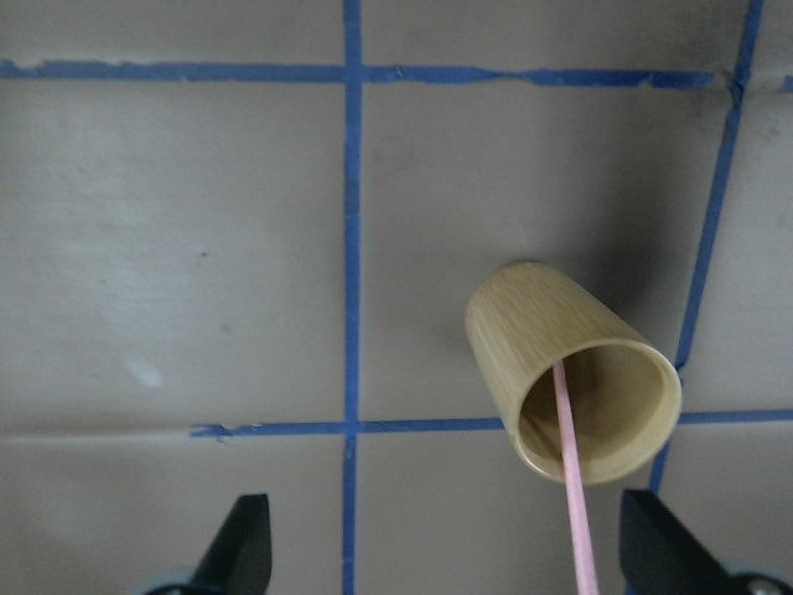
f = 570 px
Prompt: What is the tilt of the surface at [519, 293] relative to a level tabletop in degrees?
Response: 90

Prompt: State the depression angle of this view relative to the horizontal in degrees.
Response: 70

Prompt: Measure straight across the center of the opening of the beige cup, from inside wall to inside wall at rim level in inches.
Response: 3

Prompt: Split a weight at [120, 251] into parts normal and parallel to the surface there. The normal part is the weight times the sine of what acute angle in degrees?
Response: 90

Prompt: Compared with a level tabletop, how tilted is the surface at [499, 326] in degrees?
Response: 90

